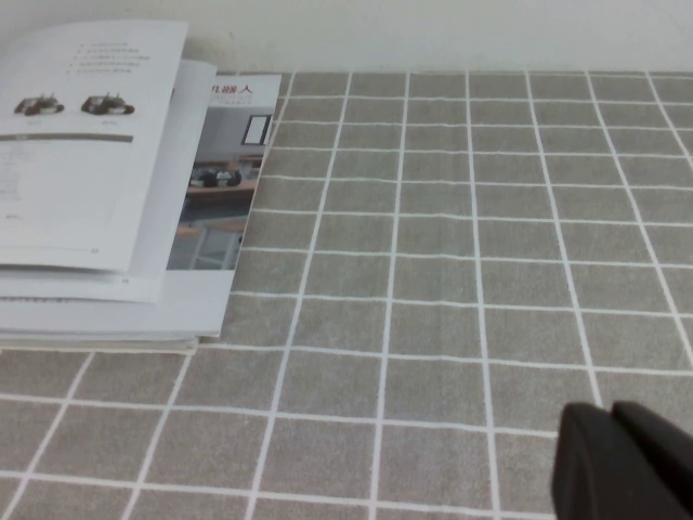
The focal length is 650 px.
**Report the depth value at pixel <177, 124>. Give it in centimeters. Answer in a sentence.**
Looking through the camera, pixel <177, 124> is about 45.4 centimeters away.

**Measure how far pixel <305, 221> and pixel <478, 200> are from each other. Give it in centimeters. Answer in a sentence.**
Pixel <478, 200> lies at a distance from pixel <305, 221> of about 10.9 centimeters.

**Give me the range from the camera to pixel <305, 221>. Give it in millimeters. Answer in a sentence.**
The range from the camera to pixel <305, 221> is 401 millimeters.

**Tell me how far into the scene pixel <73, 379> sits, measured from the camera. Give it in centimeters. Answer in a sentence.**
Pixel <73, 379> lies at roughly 31.4 centimeters from the camera.

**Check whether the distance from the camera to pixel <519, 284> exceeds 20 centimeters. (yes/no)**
Yes.

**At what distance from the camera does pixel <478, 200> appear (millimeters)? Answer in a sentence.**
The distance between the lens and pixel <478, 200> is 412 millimeters.

